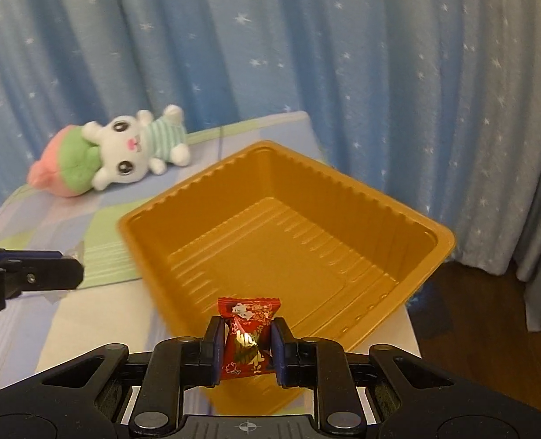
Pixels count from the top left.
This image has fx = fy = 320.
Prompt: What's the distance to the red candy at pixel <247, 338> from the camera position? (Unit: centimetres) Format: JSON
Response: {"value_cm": 13.1}

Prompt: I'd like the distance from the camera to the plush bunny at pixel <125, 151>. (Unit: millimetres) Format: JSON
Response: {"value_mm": 512}

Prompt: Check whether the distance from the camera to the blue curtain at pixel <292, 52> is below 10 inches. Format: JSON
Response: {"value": false}

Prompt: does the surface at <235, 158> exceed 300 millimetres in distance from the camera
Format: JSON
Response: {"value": true}

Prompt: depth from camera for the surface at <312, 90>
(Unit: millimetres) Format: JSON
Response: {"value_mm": 737}

